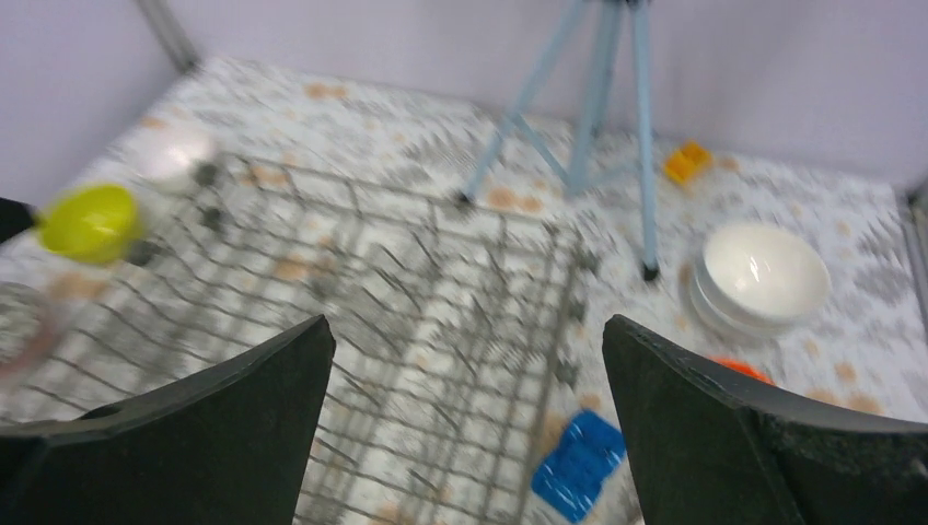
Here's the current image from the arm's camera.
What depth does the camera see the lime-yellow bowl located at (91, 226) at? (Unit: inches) 24.2 in
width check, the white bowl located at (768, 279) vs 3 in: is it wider yes
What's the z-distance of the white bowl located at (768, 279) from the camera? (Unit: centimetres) 46.9 cm
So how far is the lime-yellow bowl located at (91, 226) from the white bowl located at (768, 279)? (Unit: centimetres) 81.1 cm
